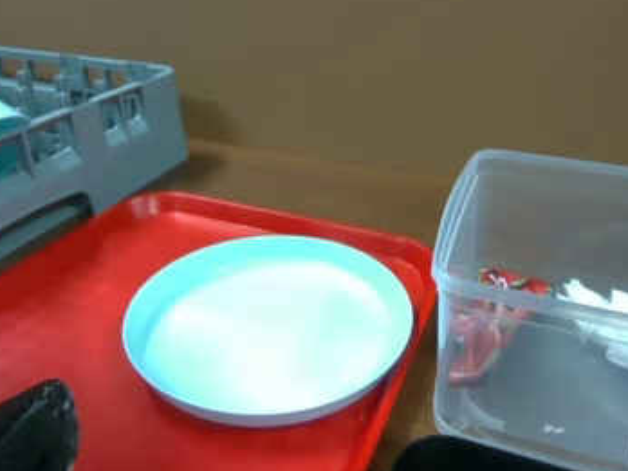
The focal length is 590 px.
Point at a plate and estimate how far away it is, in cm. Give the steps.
Position in the image: (267, 323)
Endpoints: (123, 331), (410, 331)
Apparent size = 410 − 123 = 287 px
Real size ≈ 18.1 cm
Distance = focal length × real size ÷ apparent size = 590 × 18.1 ÷ 287 = 37.2 cm
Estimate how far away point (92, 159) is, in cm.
52.4
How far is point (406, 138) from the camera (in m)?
0.63
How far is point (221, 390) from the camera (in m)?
0.34
